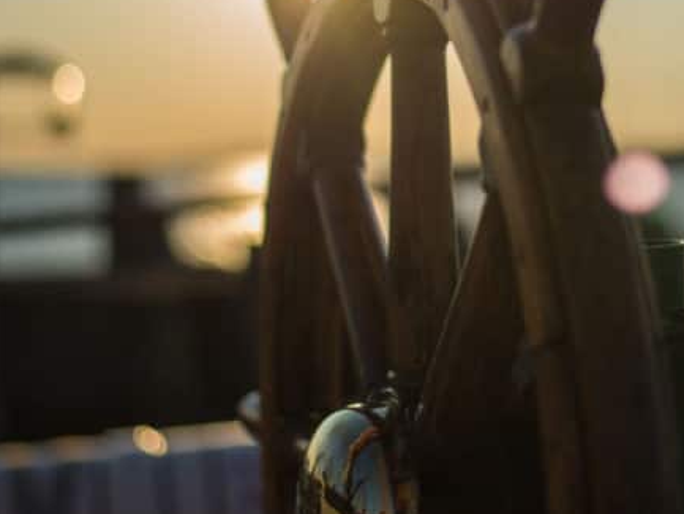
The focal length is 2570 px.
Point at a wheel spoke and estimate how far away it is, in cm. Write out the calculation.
Location: (420, 187)
Edges: (414, 3), (420, 374)
Size in the image = √((420 - 414)² + (374 - 3)²) = 371 px
True size ≈ 28.0 cm
Distance = focal length × true size / size in the image = 2570 × 28.0 / 371 = 194.0 cm
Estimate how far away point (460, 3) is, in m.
1.671
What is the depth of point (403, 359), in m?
1.914
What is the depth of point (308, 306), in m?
2.115
